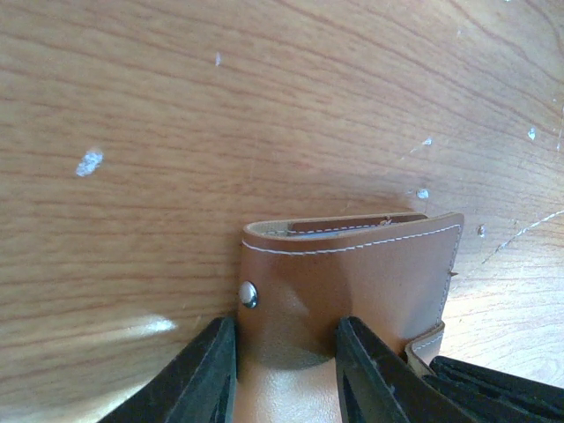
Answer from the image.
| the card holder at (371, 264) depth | 9.3 centimeters |
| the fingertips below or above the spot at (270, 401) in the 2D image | Above |
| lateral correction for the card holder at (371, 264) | Right by 2.3 centimeters |
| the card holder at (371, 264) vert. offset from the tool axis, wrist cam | Up by 2.0 centimeters |
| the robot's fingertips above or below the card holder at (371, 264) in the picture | Below |
